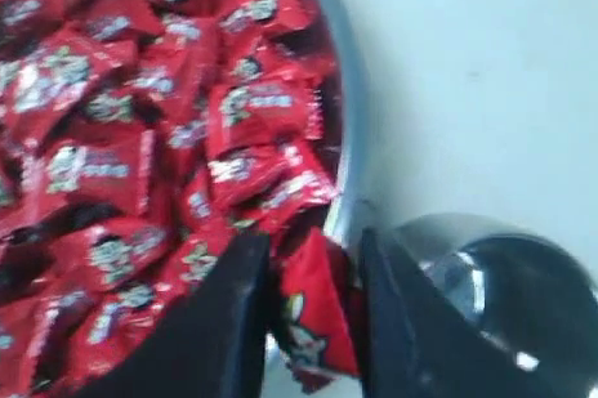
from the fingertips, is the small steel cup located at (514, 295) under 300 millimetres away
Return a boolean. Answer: true
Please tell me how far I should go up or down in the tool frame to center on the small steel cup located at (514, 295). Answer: down by 71 millimetres
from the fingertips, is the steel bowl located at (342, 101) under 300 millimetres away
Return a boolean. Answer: true
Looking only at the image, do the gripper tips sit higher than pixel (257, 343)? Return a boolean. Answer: true
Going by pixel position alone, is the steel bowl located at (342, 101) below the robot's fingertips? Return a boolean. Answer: false
